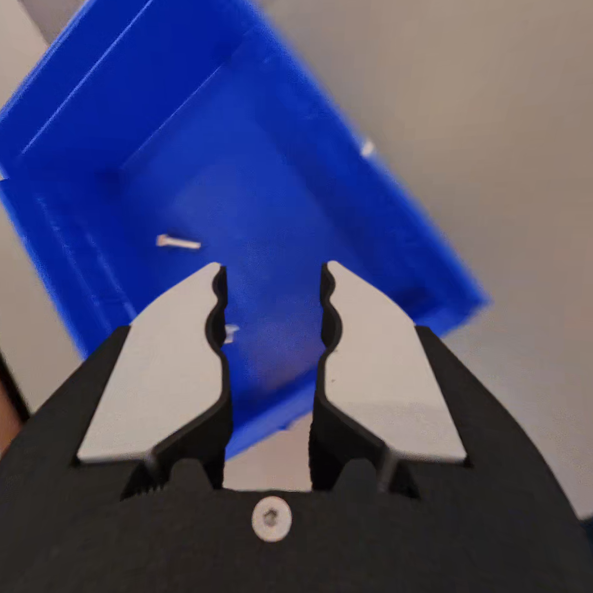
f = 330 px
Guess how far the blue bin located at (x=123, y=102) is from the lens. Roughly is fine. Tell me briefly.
Maybe 26 cm.
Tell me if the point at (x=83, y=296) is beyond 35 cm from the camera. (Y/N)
N
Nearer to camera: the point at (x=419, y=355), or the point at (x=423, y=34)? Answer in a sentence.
The point at (x=419, y=355) is the nearer one.
